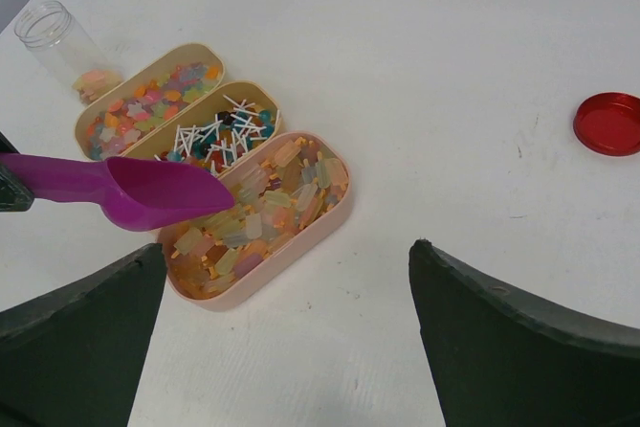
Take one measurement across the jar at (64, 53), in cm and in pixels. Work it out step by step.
Real span ≈ 6.2 cm
Endpoints: (47, 68), (87, 34)
Span in pixels = √((87 − 47)² + (68 − 34)²) = 52 px
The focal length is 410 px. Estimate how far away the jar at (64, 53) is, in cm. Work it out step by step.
Distance = focal length × real span / span in pixels = 410 × 6.2 / 52 = 48.9 cm
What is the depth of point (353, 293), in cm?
36.2
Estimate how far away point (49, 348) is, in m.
0.076
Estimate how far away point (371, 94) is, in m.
0.461
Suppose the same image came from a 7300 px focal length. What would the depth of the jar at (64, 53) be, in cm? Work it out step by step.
Distance = focal length × real span / span in pixels = 7300 × 6.2 / 52 = 870.4 cm
